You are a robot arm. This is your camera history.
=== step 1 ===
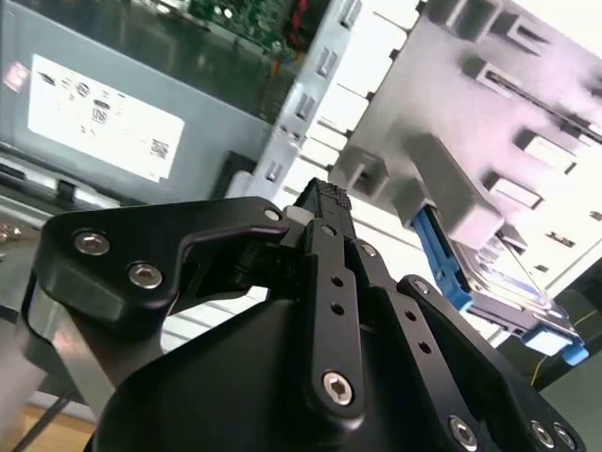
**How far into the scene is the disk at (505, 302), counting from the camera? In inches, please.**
about 10.3 inches

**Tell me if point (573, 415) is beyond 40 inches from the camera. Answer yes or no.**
yes

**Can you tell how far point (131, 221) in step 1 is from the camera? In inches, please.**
about 3.3 inches

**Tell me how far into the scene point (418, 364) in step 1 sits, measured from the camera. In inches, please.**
about 3.0 inches

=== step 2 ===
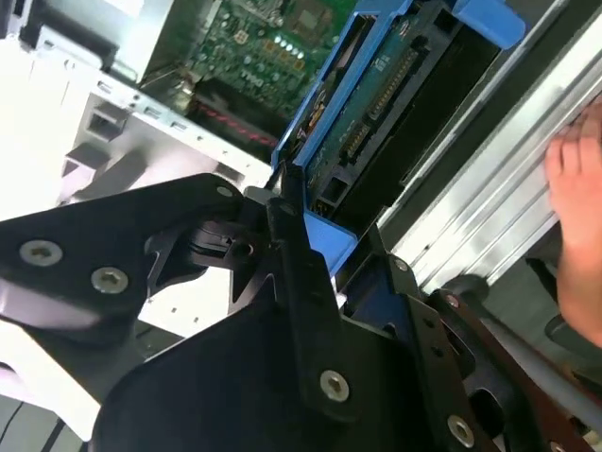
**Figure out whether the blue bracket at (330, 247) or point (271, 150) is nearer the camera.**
the blue bracket at (330, 247)

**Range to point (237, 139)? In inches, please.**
about 12.2 inches

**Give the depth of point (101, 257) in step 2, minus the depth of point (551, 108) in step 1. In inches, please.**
-10.2 inches

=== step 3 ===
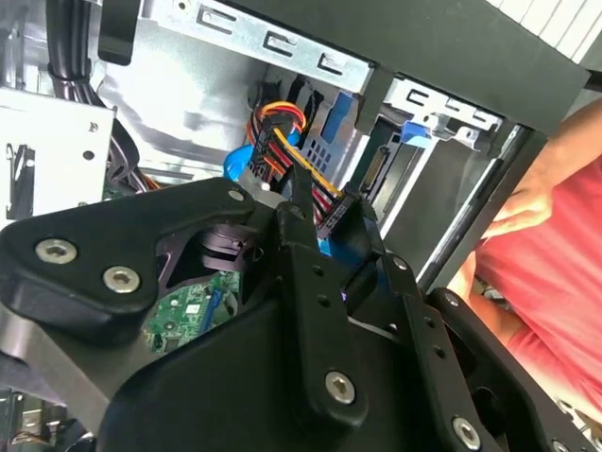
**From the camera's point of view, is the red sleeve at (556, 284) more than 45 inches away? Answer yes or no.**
no

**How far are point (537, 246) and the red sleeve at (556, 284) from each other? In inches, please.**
about 2.7 inches

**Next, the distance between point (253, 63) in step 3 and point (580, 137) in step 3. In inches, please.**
about 18.9 inches

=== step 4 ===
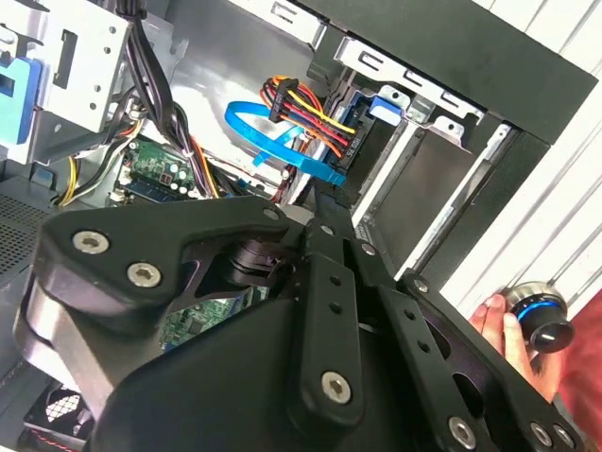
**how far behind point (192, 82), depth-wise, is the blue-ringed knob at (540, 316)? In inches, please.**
about 2.5 inches

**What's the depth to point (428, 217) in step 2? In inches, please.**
about 21.4 inches

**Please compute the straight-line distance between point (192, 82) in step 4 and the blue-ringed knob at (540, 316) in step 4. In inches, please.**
about 17.2 inches

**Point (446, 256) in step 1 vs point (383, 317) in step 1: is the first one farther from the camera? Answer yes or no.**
yes

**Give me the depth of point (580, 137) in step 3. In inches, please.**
about 20.3 inches

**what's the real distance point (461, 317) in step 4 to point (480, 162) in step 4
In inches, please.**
about 4.8 inches

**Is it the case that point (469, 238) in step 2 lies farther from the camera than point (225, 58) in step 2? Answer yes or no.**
yes

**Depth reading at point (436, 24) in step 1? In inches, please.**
about 11.8 inches

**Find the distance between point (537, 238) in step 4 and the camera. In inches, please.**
about 16.2 inches

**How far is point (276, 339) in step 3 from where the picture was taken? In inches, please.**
about 3.0 inches

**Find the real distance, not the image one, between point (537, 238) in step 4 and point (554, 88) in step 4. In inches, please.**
about 11.0 inches

